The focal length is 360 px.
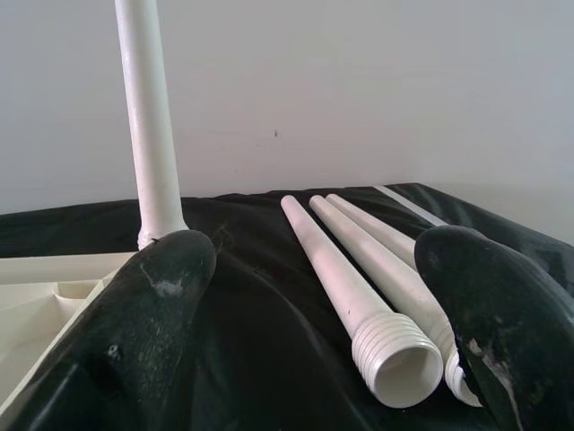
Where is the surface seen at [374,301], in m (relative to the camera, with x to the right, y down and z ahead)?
(0.061, 0.065, 0.253)

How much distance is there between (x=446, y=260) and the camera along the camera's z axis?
85 mm

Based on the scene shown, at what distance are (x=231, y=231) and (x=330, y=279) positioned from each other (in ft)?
0.696

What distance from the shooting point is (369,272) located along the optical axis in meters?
0.340

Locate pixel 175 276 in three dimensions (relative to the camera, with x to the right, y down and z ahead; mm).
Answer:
(-23, 14, 75)

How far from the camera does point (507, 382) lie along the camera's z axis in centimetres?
6.5

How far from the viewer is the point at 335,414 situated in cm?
21.1

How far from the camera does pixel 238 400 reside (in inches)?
8.61

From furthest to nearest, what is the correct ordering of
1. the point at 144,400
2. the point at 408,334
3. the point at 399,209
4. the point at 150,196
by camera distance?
1. the point at 399,209
2. the point at 150,196
3. the point at 408,334
4. the point at 144,400

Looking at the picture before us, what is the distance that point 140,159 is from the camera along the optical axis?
322 mm

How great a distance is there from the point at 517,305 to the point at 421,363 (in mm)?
177

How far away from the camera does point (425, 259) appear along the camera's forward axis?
0.310 feet

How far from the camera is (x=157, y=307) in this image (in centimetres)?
6.7

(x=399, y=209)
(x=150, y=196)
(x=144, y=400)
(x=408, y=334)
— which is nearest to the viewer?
(x=144, y=400)

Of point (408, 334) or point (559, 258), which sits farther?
point (559, 258)

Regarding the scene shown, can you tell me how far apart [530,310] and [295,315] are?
24.9 centimetres

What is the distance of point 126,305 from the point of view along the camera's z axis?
0.063 metres

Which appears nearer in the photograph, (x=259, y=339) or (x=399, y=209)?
(x=259, y=339)

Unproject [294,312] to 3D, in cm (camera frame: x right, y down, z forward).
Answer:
(0.6, 8.7, 30.4)

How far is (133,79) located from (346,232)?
25.9 cm

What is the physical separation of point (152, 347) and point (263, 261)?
0.332m

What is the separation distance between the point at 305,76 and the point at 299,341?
1.532ft

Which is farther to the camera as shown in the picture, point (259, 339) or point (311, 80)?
point (311, 80)
